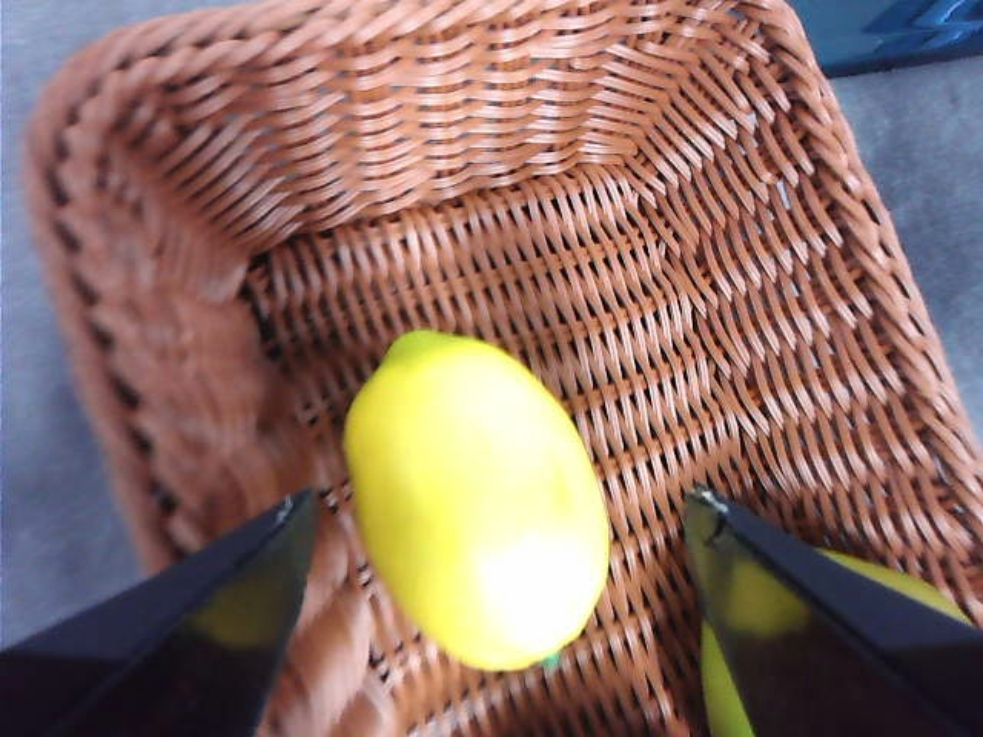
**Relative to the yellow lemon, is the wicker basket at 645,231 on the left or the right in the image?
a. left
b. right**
b.

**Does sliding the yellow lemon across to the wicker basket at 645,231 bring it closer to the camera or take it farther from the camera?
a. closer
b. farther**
b.

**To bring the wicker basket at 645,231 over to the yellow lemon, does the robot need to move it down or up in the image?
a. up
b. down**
b.

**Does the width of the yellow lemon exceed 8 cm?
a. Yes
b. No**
b.

